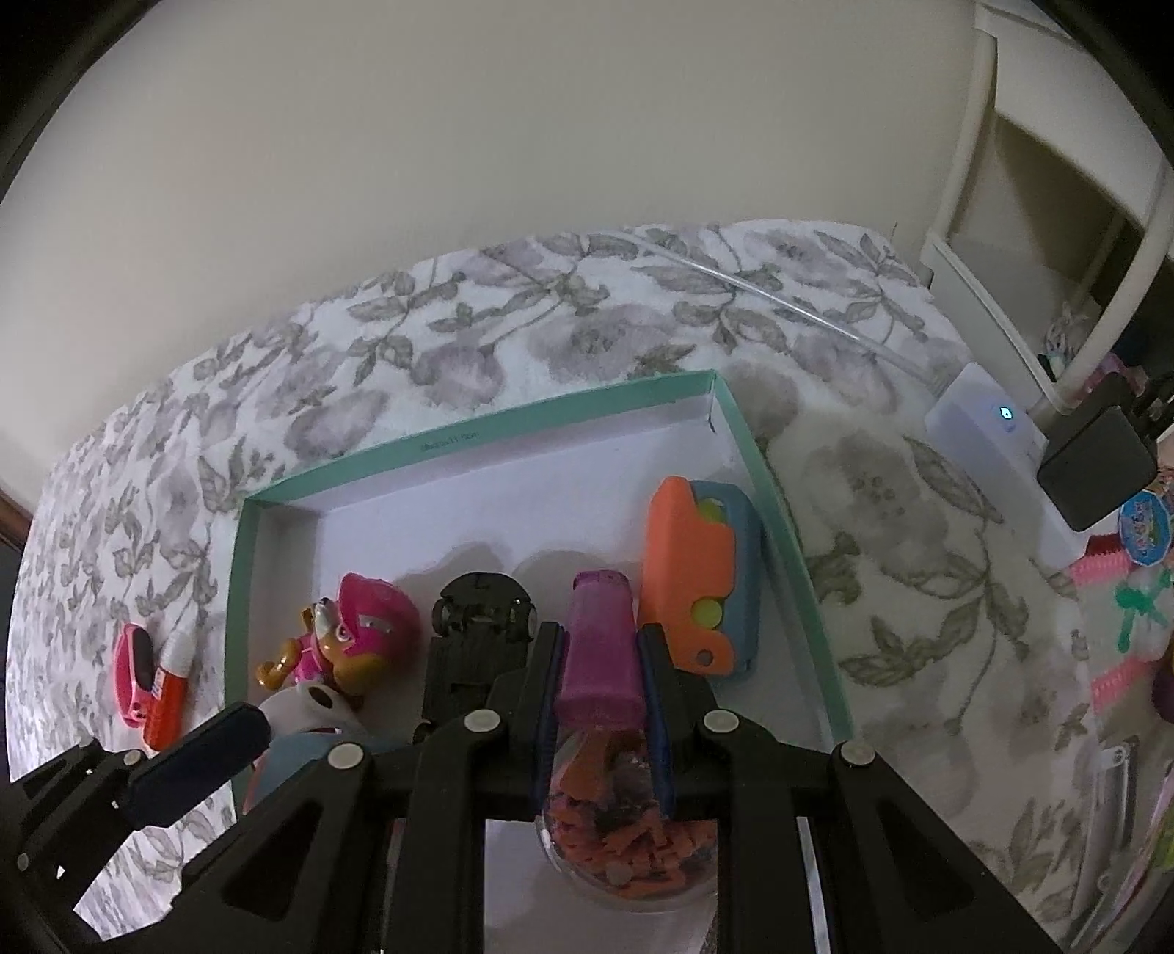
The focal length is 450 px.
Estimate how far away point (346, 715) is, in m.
0.125
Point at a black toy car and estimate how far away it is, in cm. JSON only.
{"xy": [483, 617], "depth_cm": 14.3}
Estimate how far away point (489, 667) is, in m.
0.134
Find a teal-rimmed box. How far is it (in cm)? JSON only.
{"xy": [789, 577], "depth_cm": 14.4}
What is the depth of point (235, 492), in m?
0.214
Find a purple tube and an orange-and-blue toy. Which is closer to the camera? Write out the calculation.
Purple tube: pixel (601, 693), depth ≈ 8.9 cm
Orange-and-blue toy: pixel (703, 541), depth ≈ 15.0 cm
Comparison: 8.9 < 15.0
Answer: purple tube
